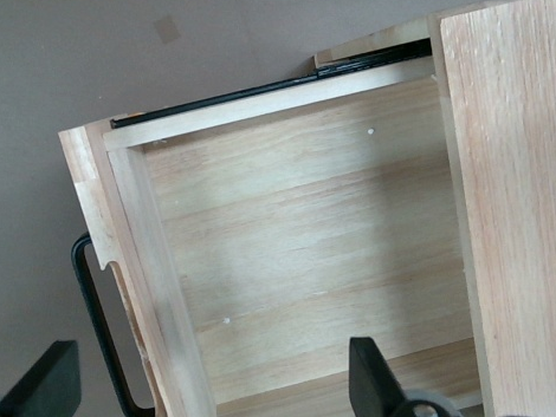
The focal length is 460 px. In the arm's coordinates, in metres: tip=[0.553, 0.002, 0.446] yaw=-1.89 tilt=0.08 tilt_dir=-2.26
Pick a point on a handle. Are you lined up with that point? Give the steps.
Handle: at (99, 326)
Spot straight below the gripper: (208, 187)
Error right in the picture ≈ -0.086 m
Error up in the picture ≈ -0.096 m
Picture right, in the arm's axes = (cos(yaw), sin(yaw)) = (cos(-1.89), sin(-1.89)) = (-0.314, -0.949)
Picture up, in the arm's axes = (-sin(yaw), cos(yaw)) = (0.949, -0.314)
Move = error right * picture right + error up * picture up = -0.086 * (-0.314, -0.949) + (-0.096) * (0.949, -0.314) = (-0.064, 0.112) m
Goal = tip + move = (0.553, 0.002) + (-0.064, 0.112) = (0.489, 0.114) m
Distance to move = sqrt((-0.064)^2 + 0.112^2) = 0.129 m
Lined up (within 0.02 m)? 0.129 >= 0.02, so no
